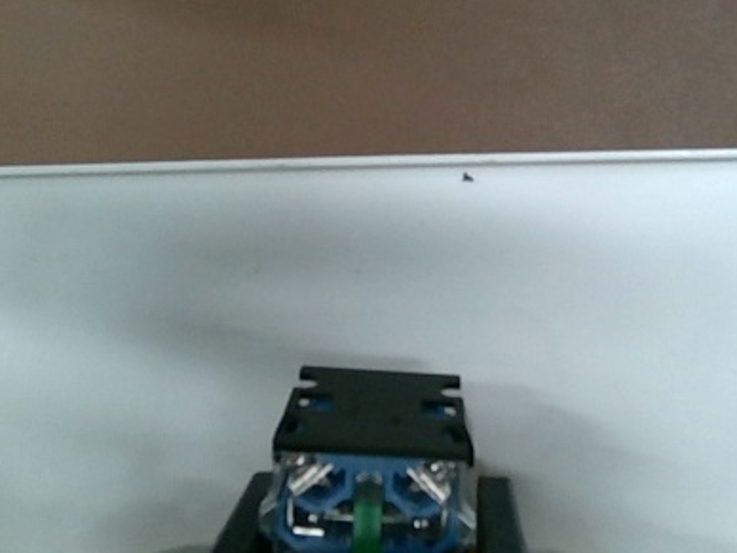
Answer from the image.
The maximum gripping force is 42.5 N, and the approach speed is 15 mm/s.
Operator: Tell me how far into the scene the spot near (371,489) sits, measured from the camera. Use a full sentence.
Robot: The camera sees the spot near (371,489) at a depth of 13 cm.
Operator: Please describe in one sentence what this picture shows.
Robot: A small component with a black top, blue and clear parts and a green strip sits between two dark gripper fingers above a white surface, with a brown area beyond the white edge.
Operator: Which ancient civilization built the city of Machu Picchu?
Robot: The Inca civilization built Machu Picchu.
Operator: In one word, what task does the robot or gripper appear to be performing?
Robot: Grasping
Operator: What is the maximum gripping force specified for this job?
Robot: 42.5 N
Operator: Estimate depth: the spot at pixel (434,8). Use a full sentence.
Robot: The z-distance from the camera to the spot at pixel (434,8) is 35 cm.
